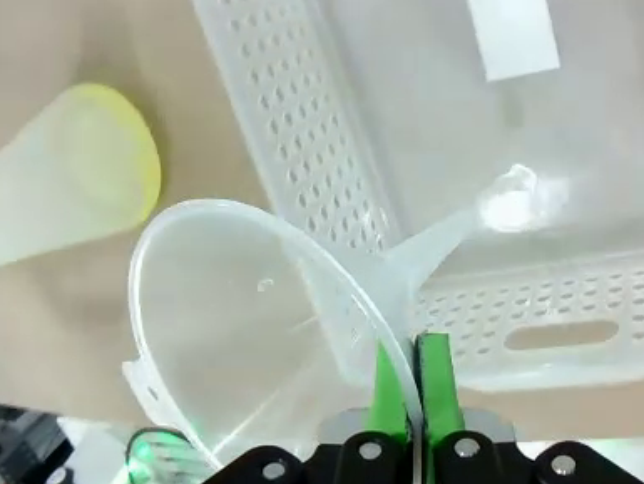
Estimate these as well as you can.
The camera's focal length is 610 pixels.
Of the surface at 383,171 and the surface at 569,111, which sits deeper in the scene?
The surface at 383,171

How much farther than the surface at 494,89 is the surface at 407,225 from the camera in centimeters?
Around 5.5 cm

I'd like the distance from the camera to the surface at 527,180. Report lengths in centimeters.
Around 28.9 cm

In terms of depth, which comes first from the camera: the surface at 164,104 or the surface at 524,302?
The surface at 524,302

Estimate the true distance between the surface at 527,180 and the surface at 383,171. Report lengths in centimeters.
Around 7.8 cm

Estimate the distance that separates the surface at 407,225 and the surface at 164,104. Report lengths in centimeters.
Around 17.3 cm

